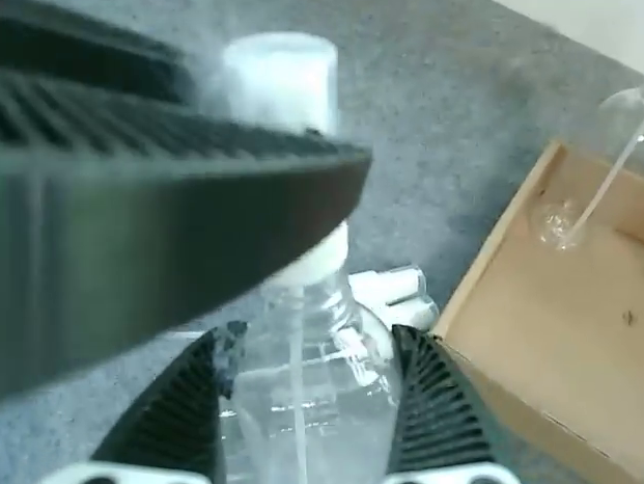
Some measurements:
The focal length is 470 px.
For the spot at pixel 406,315 and the spot at pixel 534,117, whose distance to the camera is larger?
Answer: The spot at pixel 534,117
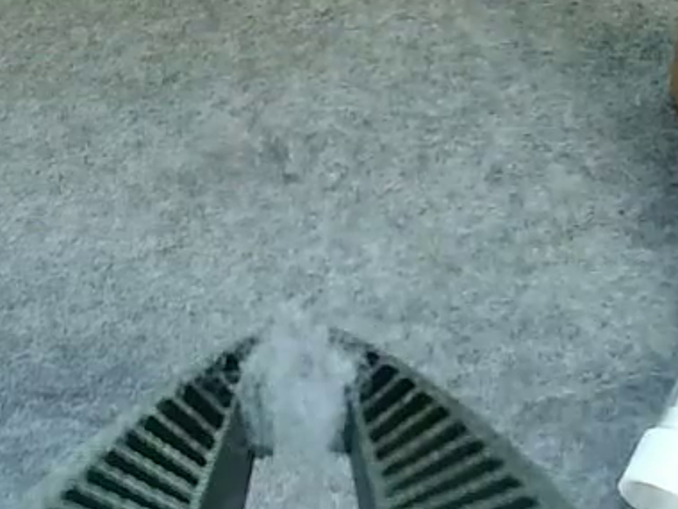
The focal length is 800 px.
For the spot at pixel 347,361 and the spot at pixel 600,283, whose distance to the camera is larger?
Answer: The spot at pixel 600,283
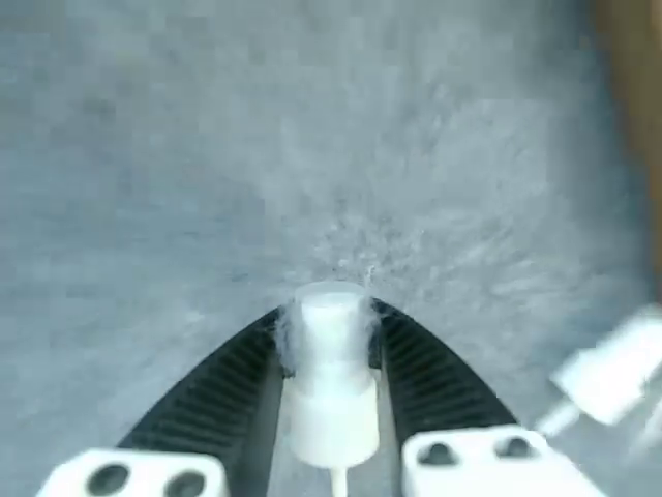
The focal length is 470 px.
For the spot at pixel 47,290 and the spot at pixel 62,481, whose distance to the camera is larger?
Answer: The spot at pixel 47,290
